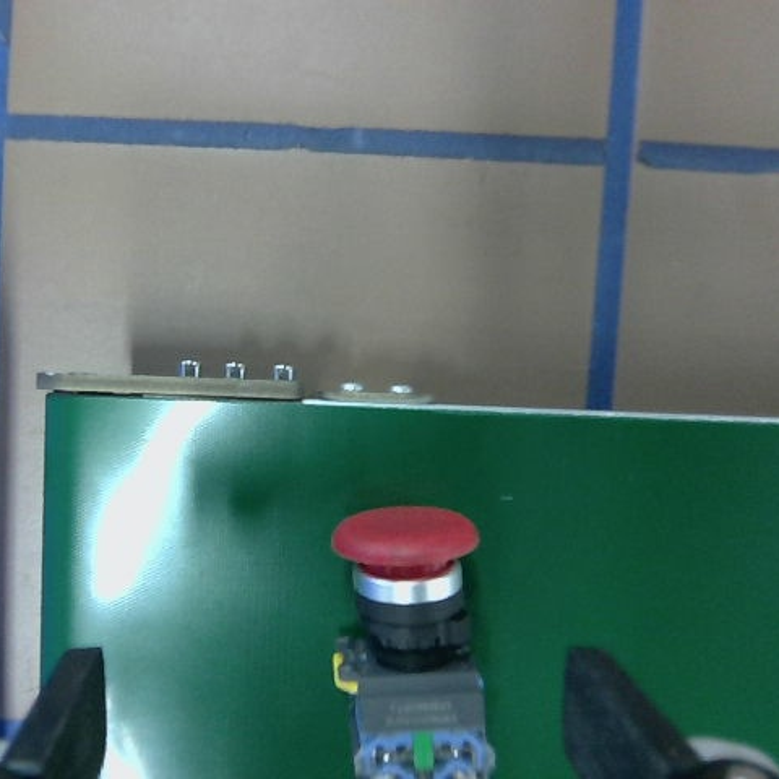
would 0.1 m of forward travel leave the gripper short of the red button
Answer yes or no.

No

Distance and direction, both horizontal and vertical, from the gripper's aim to the red button?

Right by 0.020 m, up by 0.008 m

